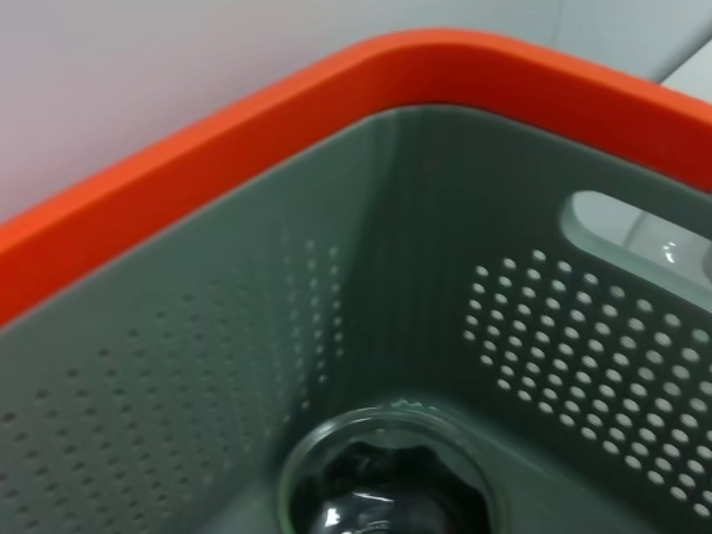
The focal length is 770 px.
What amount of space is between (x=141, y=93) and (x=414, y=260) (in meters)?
0.128

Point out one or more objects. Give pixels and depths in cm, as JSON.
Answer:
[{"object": "bin", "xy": [565, 333], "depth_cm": 29.8}]

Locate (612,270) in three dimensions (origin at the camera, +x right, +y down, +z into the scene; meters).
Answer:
(0.089, 0.001, 0.268)

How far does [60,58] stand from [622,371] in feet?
0.720

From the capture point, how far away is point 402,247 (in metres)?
0.311

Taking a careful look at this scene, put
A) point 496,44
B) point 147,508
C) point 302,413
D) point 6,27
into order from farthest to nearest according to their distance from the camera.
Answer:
point 302,413 → point 147,508 → point 496,44 → point 6,27

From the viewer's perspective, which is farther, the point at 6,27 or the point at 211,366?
the point at 211,366

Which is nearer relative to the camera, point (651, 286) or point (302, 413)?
point (651, 286)

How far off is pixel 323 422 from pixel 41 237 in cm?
19.5

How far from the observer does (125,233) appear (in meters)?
0.217

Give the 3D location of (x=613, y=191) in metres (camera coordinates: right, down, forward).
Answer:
(0.083, -0.024, 0.250)

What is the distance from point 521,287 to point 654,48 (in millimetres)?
351

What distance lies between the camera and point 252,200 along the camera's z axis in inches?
9.72

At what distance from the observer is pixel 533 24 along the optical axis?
1.344 ft

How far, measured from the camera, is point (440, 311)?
1.096 feet

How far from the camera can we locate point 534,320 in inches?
11.96

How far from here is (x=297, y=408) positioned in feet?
1.131

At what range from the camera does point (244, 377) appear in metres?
0.300
